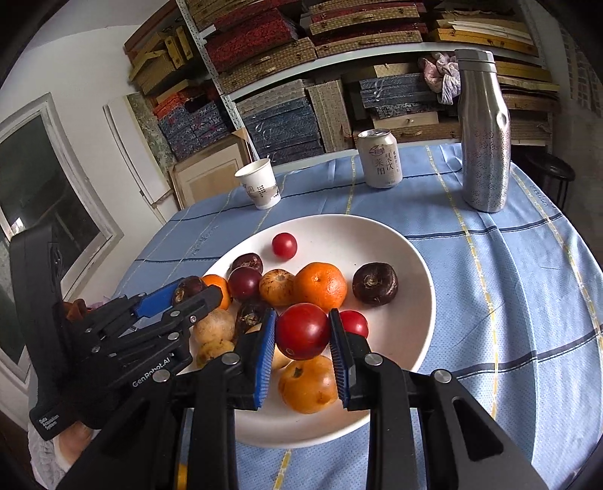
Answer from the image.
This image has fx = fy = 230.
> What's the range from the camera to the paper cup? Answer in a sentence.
The paper cup sits 390 mm from the camera.
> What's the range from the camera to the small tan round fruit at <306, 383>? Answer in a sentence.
The small tan round fruit at <306, 383> sits 128 mm from the camera.
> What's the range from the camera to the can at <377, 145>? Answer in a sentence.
The can at <377, 145> sits 302 mm from the camera.
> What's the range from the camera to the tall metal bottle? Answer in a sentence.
The tall metal bottle sits 204 mm from the camera.
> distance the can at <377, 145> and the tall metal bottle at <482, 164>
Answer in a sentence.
The straight-line distance between the can at <377, 145> and the tall metal bottle at <482, 164> is 156 mm.
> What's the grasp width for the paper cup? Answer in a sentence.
The paper cup has a width of 60 mm.
